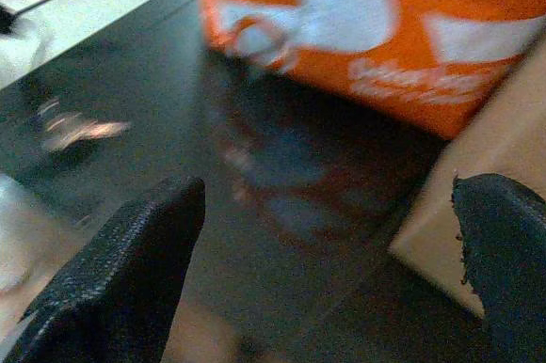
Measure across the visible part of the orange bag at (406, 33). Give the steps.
True size ≈ 26.4 cm
Edges: (206, 33), (537, 33)
Size in the image = 537 - 206 = 331 px
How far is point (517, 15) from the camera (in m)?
0.235
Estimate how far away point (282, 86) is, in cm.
34.6
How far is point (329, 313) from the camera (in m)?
0.237
